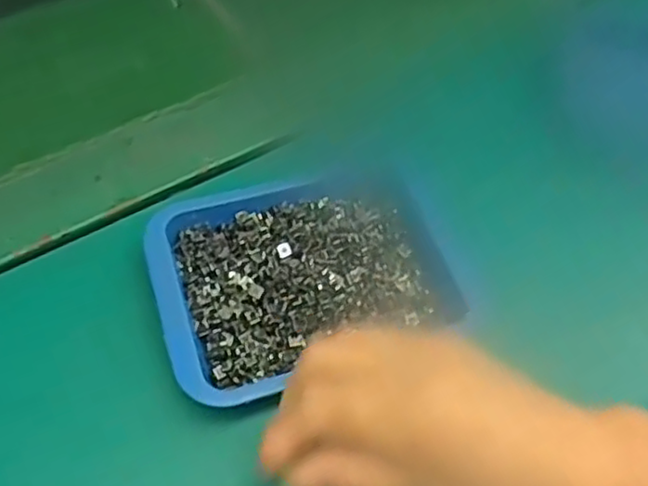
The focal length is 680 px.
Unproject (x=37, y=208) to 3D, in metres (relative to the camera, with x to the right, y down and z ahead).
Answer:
(-0.160, -0.019, 0.379)

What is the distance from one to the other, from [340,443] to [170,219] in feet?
0.551

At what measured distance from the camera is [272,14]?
703 mm

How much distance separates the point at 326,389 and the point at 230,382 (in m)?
0.095

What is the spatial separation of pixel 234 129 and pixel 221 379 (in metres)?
0.167

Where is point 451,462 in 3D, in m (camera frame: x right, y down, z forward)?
(0.043, 0.074, 0.229)

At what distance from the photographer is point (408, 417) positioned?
0.231 m

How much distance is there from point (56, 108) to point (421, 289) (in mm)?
257

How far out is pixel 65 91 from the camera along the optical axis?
1.433 feet

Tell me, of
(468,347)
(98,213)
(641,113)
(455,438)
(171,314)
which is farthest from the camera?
(641,113)

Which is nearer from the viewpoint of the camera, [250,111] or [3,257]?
[3,257]

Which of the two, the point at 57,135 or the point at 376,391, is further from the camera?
the point at 57,135

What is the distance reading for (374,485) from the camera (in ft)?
0.812

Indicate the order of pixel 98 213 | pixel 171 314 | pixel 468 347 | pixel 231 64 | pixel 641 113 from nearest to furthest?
1. pixel 468 347
2. pixel 171 314
3. pixel 98 213
4. pixel 231 64
5. pixel 641 113

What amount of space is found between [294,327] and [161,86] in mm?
205

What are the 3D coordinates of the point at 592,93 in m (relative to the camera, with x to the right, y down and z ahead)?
(0.218, -0.122, 0.549)

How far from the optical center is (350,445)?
9.55 inches

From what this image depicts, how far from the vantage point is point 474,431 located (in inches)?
8.92

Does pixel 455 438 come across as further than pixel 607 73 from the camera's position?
No

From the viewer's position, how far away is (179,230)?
36.6 cm

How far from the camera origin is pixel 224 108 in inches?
17.02

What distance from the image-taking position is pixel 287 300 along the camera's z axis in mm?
344

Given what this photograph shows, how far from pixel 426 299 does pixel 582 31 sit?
323 mm
